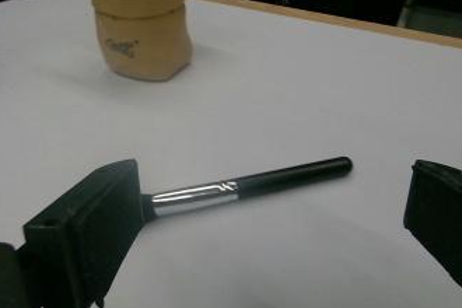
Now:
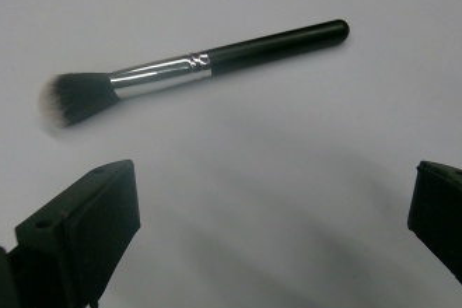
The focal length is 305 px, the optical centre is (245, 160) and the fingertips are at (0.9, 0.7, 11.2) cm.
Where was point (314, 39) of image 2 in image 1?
[323, 172]
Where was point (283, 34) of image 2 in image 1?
[298, 167]
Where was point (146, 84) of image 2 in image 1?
[181, 205]
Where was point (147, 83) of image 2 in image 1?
[183, 203]
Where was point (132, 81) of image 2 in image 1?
[170, 202]
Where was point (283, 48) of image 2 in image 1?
[298, 178]
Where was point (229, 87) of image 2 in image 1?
[251, 209]
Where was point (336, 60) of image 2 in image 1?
[343, 189]
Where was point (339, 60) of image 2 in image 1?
[346, 189]
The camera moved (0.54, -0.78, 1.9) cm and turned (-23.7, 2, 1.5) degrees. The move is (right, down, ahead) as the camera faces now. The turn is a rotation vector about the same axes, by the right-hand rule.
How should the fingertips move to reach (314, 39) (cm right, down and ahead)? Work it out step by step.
Same point in image 1: (323, 172)
Lens distortion: small
With the camera's turn undone = (323, 172) rotated by (23.7, -2, -1.5) degrees = (316, 39)
Shift in x = 316 - 314 = 2 px, too small to triangulate
Depth ≈ 15.0 cm
Right of the camera = (x - centre x) · depth / focal length = (314 - 245) · 15.0 / 305 = 3.4 cm
Down from the camera = (y - centre y) · depth / focal length = (39 - 160) · 15.0 / 305 = -6.0 cm
From the fingertips = (right, down, depth) - fingertips = (3.4, -6.0, 15.0) - (0.9, 0.7, 11.2) = (2.5, -6.7, 3.8) cm
Would closing now pinch that exact spot? no
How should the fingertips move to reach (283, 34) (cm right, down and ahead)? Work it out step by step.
Same point in image 1: (298, 167)
Lens distortion: small
With the camera's turn undone = (298, 167) rotated by (23.7, -2, -1.5) degrees = (289, 33)
Shift in x = 289 - 283 = 6 px, too small to triangulate
Depth ≈ 14.8 cm
Right of the camera = (x - centre x) · depth / focal length = (283 - 245) · 14.8 / 305 = 1.8 cm
Down from the camera = (y - centre y) · depth / focal length = (34 - 160) · 14.8 / 305 = -6.1 cm
From the fingertips = (right, down, depth) - fingertips = (1.8, -6.1, 14.8) - (0.9, 0.7, 11.2) = (0.9, -6.8, 3.6) cm
Would closing now pinch that exact spot? no
